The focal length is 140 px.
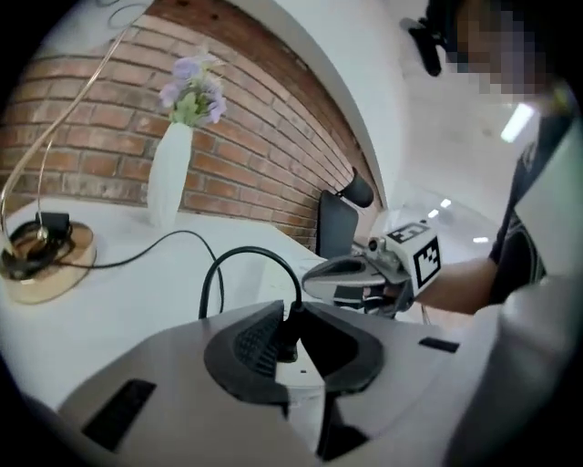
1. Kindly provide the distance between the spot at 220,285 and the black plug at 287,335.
Approximately 12.6 centimetres.
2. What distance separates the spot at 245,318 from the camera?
Approximately 6.9 centimetres.
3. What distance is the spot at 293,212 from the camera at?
Approximately 70.0 centimetres.
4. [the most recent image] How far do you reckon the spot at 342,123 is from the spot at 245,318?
Approximately 97.4 centimetres.
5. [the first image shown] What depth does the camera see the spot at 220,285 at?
Approximately 17.8 centimetres.
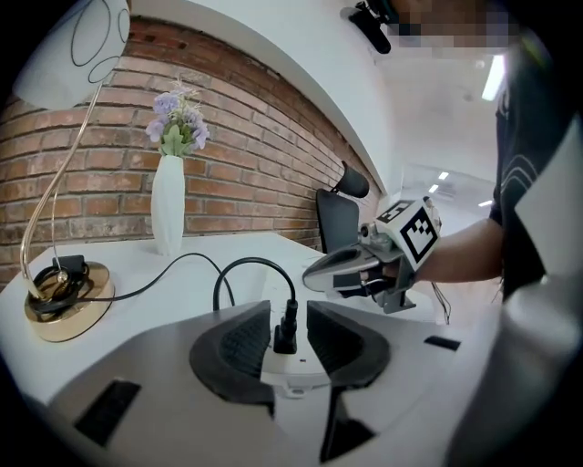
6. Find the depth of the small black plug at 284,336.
Approximately 9.8 centimetres.
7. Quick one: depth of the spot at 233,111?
Approximately 35.7 centimetres.
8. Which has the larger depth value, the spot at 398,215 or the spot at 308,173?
The spot at 308,173.
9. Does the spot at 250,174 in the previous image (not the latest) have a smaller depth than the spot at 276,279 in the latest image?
No.
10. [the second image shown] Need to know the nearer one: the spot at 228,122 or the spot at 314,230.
The spot at 228,122.
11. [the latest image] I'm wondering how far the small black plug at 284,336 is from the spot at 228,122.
Approximately 56.4 centimetres.
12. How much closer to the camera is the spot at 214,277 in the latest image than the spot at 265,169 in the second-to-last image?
26.4 centimetres.
